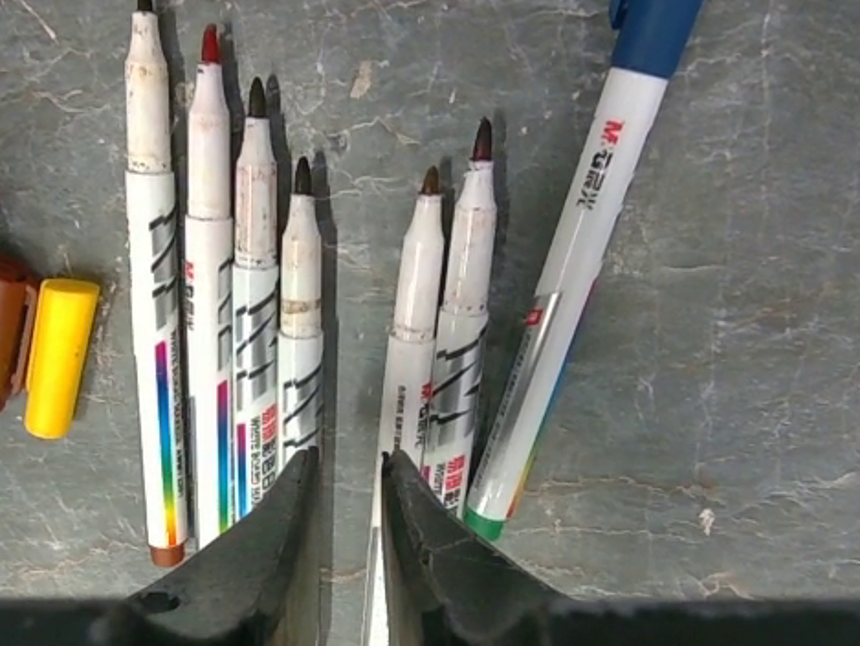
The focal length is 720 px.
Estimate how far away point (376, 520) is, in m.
0.171
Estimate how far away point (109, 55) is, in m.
0.144
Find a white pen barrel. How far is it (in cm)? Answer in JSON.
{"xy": [206, 235], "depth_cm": 14.6}
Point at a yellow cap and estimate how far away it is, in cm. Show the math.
Position in the image: (68, 300)
Edges: (30, 354), (83, 362)
Apparent size = √((83 − 30)² + (362 − 354)²) = 54 px
True size ≈ 1.2 cm
Depth = focal length × true size ÷ apparent size = 720 × 1.2 ÷ 54 = 16.0 cm
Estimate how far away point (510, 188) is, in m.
0.138
